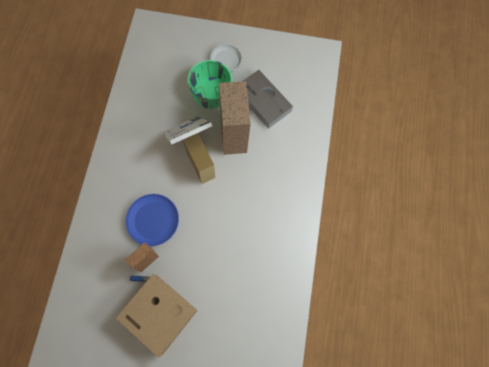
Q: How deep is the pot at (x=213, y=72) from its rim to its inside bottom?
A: 7 centimeters
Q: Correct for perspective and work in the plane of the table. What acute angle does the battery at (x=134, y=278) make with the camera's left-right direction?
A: 3 deg
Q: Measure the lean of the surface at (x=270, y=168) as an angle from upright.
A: 90 deg
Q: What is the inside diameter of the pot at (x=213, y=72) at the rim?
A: 12 centimeters
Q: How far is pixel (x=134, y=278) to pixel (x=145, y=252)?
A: 12 centimeters
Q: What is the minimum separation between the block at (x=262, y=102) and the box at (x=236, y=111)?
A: 3 centimeters
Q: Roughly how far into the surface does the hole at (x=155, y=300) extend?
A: 4 centimeters
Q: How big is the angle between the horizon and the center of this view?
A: 74 deg
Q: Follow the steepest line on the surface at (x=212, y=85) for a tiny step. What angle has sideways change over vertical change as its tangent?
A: 90 deg
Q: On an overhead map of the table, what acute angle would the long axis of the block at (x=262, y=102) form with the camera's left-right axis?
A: 51 deg
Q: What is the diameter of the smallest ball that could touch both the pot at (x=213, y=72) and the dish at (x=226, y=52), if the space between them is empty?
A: 1 centimeter
